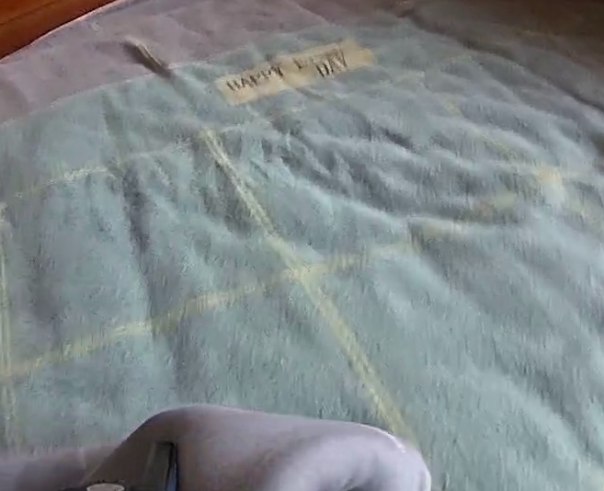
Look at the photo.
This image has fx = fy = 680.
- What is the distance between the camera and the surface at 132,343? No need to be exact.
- Measured from the camera, the surface at 132,343 is 30 centimetres away.
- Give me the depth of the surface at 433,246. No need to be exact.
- The z-distance from the camera to the surface at 433,246 is 34 centimetres.
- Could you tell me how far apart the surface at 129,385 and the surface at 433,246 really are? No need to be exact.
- A straight line from the surface at 129,385 to the surface at 433,246 would be 16 centimetres long.
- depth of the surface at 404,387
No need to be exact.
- The surface at 404,387 sits 27 centimetres from the camera.
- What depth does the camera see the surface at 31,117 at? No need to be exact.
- Relative to the camera, the surface at 31,117 sits at a depth of 51 centimetres.
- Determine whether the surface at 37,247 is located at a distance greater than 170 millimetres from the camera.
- Yes
